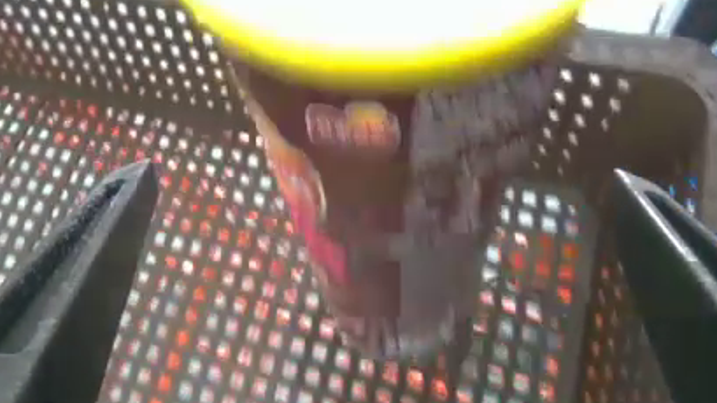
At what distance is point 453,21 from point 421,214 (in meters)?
0.044

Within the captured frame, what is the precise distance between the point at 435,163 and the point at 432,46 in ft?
0.085

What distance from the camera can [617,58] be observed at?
0.219m

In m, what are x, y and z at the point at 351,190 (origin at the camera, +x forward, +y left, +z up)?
(0.098, 0.001, 0.002)

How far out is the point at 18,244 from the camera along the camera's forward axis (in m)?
0.295

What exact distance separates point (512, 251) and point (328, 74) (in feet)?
0.698

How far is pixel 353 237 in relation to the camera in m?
0.116

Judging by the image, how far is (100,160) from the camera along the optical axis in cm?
31.1

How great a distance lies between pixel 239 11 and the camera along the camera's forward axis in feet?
0.233

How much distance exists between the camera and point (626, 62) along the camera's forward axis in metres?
0.218

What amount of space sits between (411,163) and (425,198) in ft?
0.041

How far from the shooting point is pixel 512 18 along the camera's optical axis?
0.225 feet

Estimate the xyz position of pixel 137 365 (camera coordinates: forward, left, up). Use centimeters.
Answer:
(26.1, 10.3, -7.7)

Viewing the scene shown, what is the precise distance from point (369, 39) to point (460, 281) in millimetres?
97

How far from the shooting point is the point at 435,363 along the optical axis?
0.818 feet

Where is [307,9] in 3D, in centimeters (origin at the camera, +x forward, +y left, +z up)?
(7.1, 0.6, 2.3)

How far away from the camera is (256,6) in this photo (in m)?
0.071
